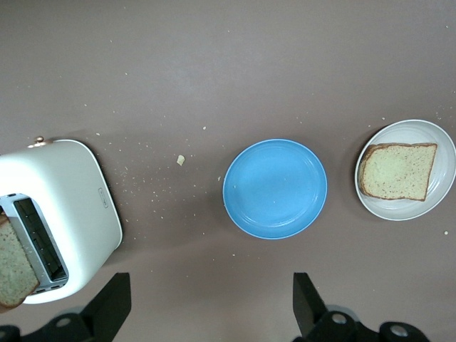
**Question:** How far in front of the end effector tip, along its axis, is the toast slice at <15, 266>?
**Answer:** 19.7cm

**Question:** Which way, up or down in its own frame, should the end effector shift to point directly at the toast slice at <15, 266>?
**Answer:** down

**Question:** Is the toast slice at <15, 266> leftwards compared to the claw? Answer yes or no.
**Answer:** yes

